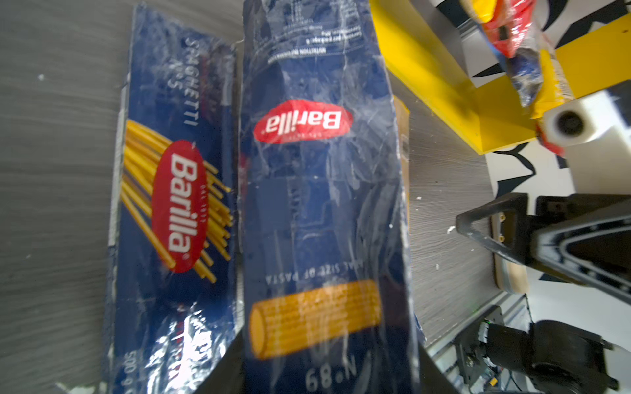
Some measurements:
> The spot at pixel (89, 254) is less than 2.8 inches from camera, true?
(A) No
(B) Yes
A
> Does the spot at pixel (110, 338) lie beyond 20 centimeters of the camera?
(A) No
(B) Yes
A
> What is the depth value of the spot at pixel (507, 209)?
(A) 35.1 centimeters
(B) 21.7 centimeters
B
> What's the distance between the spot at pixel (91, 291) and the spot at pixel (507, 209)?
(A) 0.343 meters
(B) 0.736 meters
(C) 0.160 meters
A
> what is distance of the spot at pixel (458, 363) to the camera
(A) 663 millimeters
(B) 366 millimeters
B
